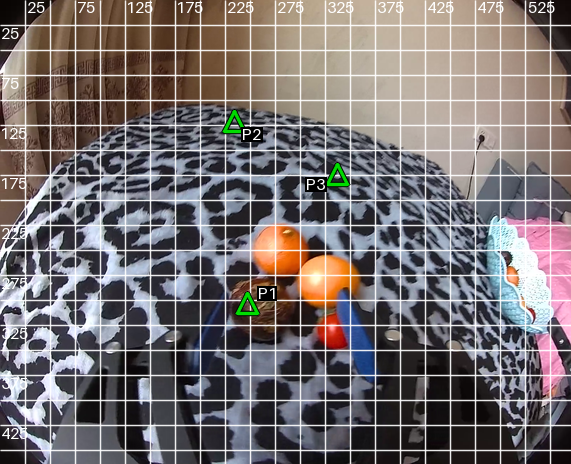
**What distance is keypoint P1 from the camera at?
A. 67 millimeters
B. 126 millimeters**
B

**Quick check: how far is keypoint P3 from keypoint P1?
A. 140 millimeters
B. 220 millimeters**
B

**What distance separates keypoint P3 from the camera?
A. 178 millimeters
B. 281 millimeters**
B

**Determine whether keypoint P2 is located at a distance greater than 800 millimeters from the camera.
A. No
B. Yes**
A

